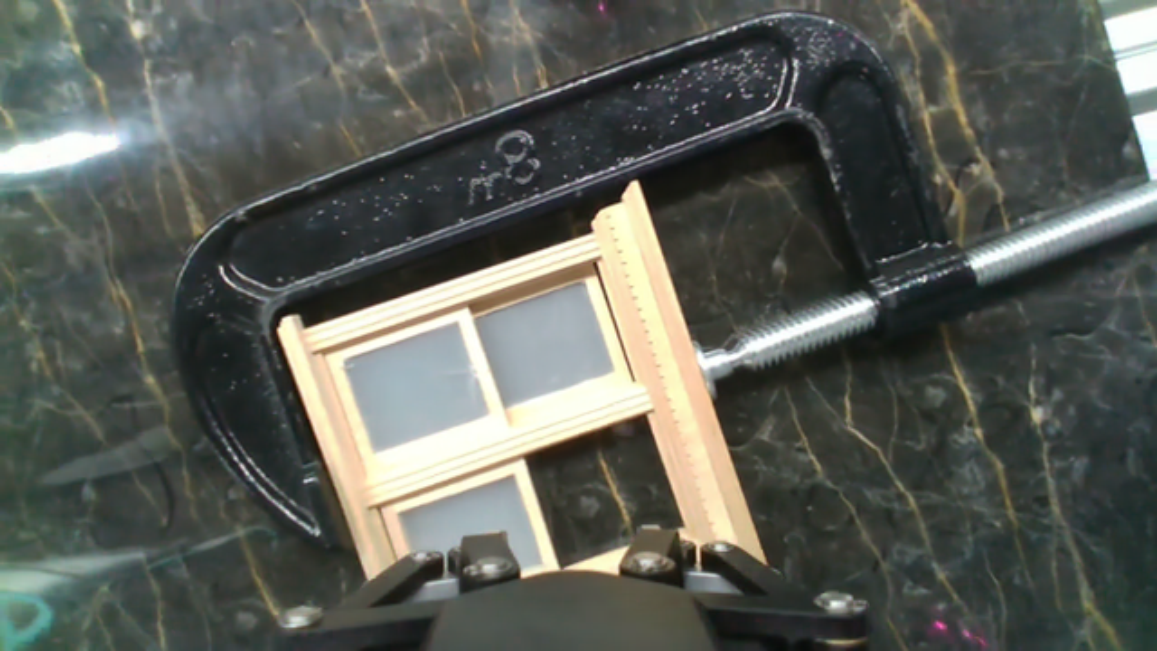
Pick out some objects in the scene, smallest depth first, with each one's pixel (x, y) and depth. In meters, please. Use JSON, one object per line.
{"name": "wooden window frame", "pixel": [657, 377], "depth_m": 0.312}
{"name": "black metal C-clamp", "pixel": [619, 123], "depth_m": 0.314}
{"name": "wooden window frame", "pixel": [391, 514], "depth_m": 0.317}

